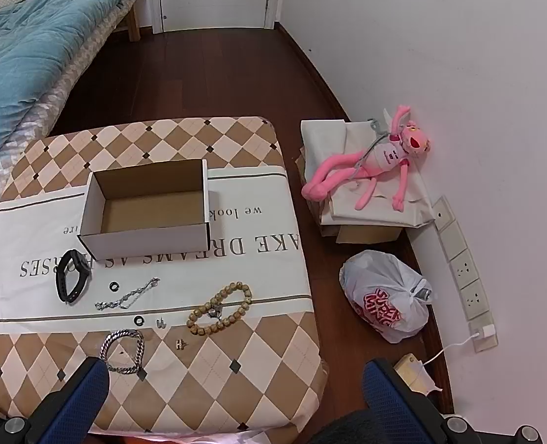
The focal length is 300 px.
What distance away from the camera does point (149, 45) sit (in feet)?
5.826

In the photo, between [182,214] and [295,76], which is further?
[295,76]

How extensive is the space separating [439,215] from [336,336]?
47.7 centimetres

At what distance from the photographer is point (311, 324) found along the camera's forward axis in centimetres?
39.2

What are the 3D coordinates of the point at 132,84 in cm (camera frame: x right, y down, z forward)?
(-74.3, -80.4, 144.5)

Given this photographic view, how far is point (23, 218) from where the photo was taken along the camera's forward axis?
1.348 feet

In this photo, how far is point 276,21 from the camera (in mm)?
2075

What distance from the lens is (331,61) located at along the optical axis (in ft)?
4.538

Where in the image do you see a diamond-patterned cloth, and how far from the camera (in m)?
(238,361), 0.348 m

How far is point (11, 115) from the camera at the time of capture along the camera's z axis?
46.9 cm

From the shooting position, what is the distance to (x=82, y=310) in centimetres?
34.7

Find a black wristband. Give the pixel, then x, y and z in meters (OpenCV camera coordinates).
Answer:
(72, 277), at (-0.294, 0.073, 0.371)

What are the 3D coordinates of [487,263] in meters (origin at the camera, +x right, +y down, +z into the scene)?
(0.551, 0.075, 0.630)

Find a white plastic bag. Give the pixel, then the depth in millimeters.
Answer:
(385,294), 743 millimeters

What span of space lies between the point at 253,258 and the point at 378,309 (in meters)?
0.449

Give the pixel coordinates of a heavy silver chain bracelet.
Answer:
[122, 351]

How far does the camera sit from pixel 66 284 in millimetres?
363

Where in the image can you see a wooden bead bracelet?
(220,315)

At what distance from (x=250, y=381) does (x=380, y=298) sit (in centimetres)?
50.6

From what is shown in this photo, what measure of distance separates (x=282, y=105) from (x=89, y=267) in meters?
1.310

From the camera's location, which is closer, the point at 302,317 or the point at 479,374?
the point at 302,317

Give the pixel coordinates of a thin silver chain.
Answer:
(127, 300)

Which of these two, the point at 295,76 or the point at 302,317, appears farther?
the point at 295,76
